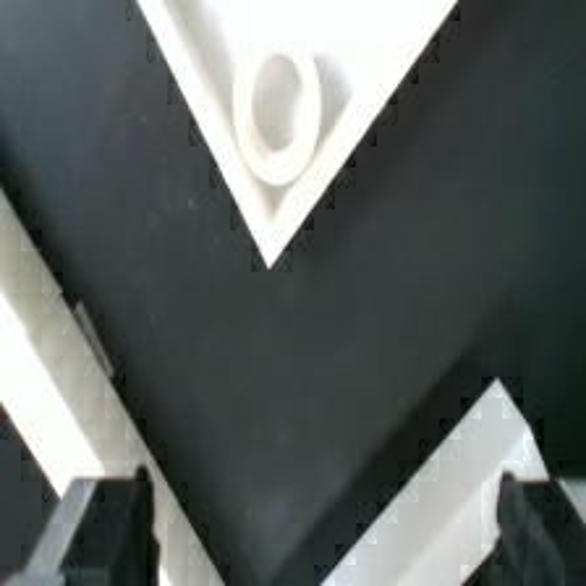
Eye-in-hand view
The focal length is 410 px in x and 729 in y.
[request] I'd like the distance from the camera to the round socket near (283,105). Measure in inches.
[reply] It's 7.1 in away.
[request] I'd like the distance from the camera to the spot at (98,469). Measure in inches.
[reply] It's 6.9 in away.
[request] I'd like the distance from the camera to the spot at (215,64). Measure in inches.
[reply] It's 6.9 in away.
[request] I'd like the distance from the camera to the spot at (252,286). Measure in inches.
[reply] It's 7.6 in away.
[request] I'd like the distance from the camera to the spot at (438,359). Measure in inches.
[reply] It's 7.9 in away.
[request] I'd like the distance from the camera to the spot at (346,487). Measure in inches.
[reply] It's 8.3 in away.
